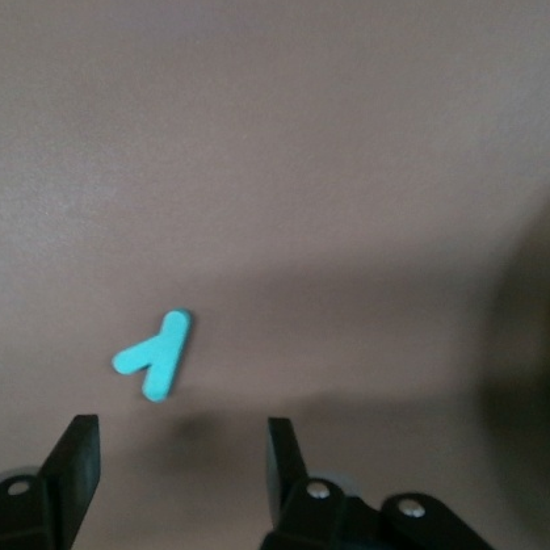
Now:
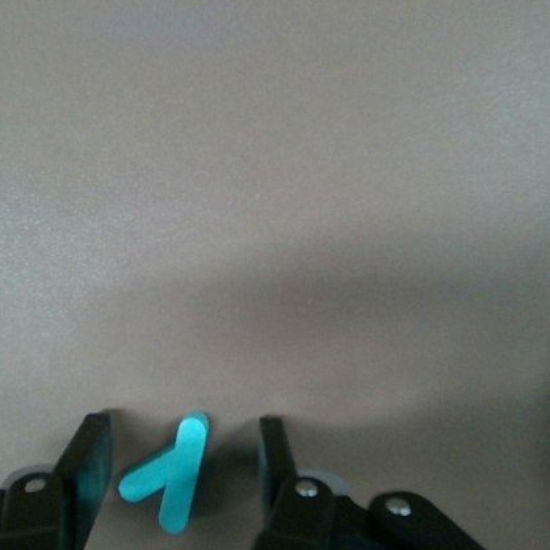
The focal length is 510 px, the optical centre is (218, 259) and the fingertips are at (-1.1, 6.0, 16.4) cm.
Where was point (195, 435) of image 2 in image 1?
[177, 324]
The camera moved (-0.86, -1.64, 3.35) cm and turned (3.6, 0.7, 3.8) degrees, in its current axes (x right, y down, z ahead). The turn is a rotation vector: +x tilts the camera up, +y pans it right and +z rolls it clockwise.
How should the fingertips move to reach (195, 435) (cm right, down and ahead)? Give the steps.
Match in image 1: (177, 324)
Lens distortion: small
With the camera's turn undone = (177, 324) rotated by (-3.6, -0.7, -3.8) degrees = (176, 360)
Parallax in y = 360 - 435 = -75 px
Pixels from centre = 360 - 259 = 101 px
Depth = (focal length * move down - pixels from centre * move ahead) / parallax = (510 * (-1.64) - 101 * 3.35) / (-75) = (-836.4 - 338.35) / (-75) = -1174.75 / (-75) = 15.7 cm
Right of the camera = (x - centre x) * depth / focal length = (195 - 218) * 15.7 / 510 = -0.7 cm
Down from the camera = (y - centre y) * depth / focal length = (435 - 259) * 15.7 / 510 = 5.4 cm
From the fingertips = (right, down, depth) - fingertips = (-0.7, 5.4, 15.7) - (-1.1, 6.0, 16.4) = (0.4, -0.6, -0.7) cm
Is that point where the fingertips would close? yes
